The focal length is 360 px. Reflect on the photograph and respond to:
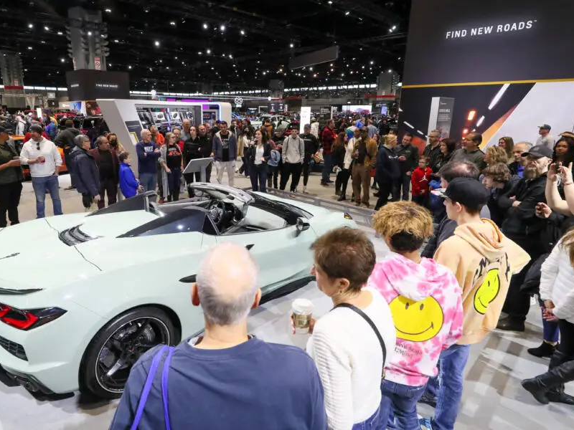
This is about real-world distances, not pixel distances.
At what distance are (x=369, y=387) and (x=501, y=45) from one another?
891 centimetres

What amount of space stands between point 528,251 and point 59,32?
23.3 m

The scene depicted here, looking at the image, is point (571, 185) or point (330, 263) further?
point (571, 185)

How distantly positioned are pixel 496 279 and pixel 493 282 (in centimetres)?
2

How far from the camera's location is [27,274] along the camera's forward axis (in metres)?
2.11

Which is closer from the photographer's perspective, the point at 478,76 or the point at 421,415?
the point at 421,415

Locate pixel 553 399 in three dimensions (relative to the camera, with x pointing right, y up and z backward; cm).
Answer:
(183, -127, -252)

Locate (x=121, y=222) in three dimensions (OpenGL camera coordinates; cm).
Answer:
(-139, -6, -294)

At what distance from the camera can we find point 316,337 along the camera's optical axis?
1109mm

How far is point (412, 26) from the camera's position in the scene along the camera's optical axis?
8.93 meters

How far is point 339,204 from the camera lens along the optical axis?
20.9 feet

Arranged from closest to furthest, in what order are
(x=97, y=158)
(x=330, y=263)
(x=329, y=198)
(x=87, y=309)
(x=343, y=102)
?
(x=330, y=263), (x=87, y=309), (x=97, y=158), (x=329, y=198), (x=343, y=102)

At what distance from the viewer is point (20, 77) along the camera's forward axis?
87.1 ft

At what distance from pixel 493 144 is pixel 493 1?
9.81 ft

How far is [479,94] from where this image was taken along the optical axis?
8.20 m

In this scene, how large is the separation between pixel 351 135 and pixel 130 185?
7.34 meters

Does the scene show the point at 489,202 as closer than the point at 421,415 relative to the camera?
No

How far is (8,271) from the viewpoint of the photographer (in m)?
2.14

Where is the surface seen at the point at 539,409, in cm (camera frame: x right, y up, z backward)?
(170, -131, -246)

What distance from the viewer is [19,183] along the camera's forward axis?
492cm

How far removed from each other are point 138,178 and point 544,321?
663cm

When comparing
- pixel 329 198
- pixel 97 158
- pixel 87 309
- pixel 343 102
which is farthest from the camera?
pixel 343 102

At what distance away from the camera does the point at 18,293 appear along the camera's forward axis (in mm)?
1956
